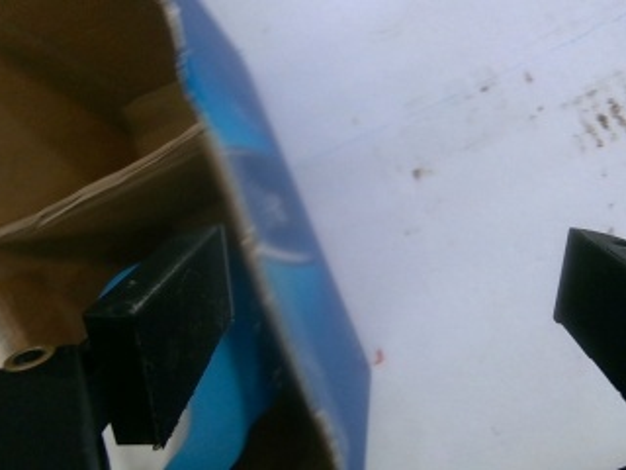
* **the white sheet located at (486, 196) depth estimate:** 294 mm.
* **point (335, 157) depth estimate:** 307 mm.
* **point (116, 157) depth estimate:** 289 mm.
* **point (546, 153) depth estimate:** 287 mm.
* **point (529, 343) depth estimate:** 294 mm.
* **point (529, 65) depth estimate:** 286 mm.
